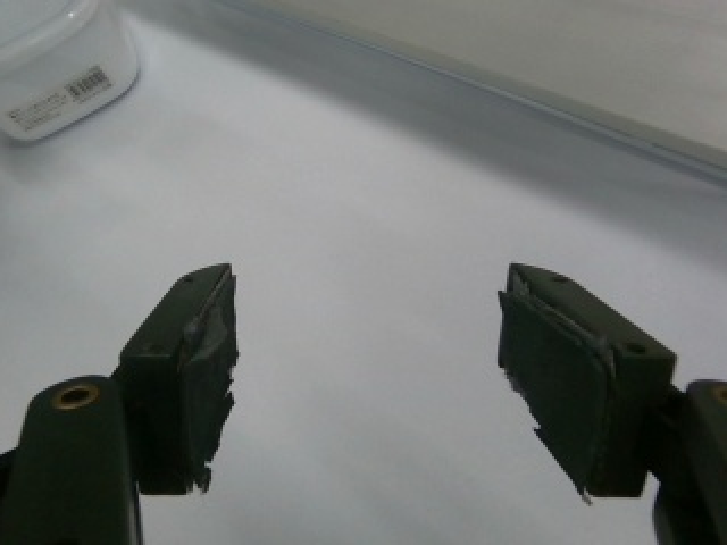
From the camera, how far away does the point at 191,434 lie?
7.2 cm

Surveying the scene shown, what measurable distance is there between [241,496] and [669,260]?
204mm

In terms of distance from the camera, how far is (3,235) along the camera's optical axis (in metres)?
0.294

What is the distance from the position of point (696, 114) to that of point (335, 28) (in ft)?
0.664

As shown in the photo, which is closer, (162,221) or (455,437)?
(455,437)

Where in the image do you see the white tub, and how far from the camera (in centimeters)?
[32, 62], 27.8 centimeters

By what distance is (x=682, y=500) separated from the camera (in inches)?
2.62

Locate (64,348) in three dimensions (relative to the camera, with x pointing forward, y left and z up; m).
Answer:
(0.250, 0.159, -0.040)

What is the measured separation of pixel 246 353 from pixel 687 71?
0.791ft

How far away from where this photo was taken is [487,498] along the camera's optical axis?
0.616 feet

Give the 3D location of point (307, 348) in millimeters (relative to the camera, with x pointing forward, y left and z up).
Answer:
(226, 26, -35)

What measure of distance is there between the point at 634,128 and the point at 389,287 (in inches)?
5.20

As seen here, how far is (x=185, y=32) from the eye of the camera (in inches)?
13.74

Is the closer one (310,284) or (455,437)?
(455,437)

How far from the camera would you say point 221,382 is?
3.37 inches

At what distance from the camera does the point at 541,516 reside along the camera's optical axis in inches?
7.17

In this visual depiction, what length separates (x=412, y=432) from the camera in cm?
20.2

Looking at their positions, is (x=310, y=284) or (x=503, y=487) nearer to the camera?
(x=503, y=487)
